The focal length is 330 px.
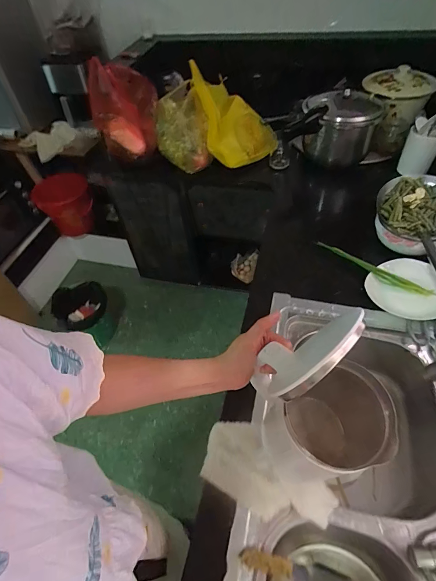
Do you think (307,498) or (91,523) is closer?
(91,523)

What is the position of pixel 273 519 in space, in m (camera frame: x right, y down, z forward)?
(0.097, 0.400, 0.577)

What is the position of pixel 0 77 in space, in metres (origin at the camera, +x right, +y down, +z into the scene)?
(-0.968, -0.949, 1.472)

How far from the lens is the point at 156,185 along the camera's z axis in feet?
4.473

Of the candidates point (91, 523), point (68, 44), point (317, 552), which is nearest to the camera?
point (91, 523)

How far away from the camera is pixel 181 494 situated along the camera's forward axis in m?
1.275

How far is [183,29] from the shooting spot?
4.223 ft

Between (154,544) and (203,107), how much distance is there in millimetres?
1252

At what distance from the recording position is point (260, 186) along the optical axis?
4.302 feet

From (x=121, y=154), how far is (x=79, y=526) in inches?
50.20

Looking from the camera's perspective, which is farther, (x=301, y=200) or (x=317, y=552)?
(x=301, y=200)

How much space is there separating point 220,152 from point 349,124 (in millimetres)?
441

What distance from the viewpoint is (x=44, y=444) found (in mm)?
255

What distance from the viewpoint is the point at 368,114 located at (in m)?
1.066

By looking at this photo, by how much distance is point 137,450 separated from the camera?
4.424ft

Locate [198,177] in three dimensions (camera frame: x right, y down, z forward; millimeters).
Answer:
(-75, -436, 1275)

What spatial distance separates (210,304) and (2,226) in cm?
117.3

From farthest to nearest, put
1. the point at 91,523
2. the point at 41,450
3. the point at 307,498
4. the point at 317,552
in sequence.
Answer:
the point at 317,552 → the point at 307,498 → the point at 91,523 → the point at 41,450

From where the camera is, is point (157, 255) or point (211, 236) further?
point (157, 255)

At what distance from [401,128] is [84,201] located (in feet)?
4.807

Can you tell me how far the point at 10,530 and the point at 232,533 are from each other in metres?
0.477

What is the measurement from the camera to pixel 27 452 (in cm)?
23.6

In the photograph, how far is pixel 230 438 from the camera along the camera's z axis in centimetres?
64.7
